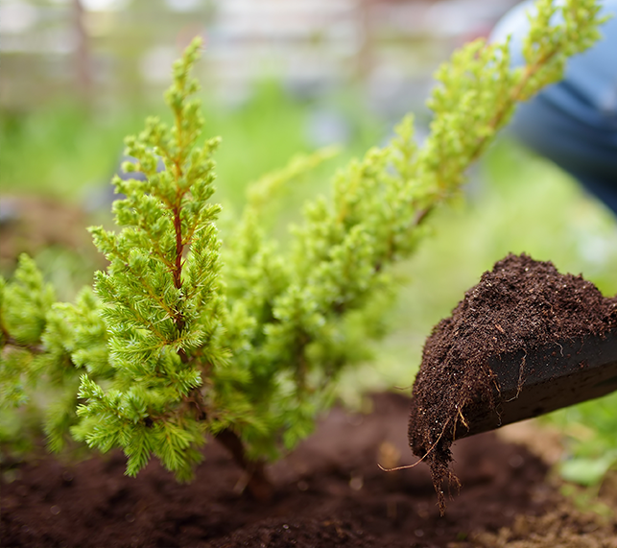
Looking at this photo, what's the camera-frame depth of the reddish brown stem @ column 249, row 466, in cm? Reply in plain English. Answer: From the lens, the reddish brown stem @ column 249, row 466 is about 51.2 cm away.
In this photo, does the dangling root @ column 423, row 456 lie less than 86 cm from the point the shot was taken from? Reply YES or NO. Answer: YES.
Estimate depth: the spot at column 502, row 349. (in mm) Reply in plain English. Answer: From the lens, the spot at column 502, row 349 is about 403 mm away.
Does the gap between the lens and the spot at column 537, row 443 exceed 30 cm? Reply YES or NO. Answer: YES.
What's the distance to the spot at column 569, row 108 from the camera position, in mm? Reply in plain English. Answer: The spot at column 569, row 108 is at a depth of 618 mm.
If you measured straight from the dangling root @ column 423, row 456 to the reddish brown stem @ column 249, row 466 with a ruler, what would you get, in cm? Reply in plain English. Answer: A straight line from the dangling root @ column 423, row 456 to the reddish brown stem @ column 249, row 466 would be 14.2 cm long.
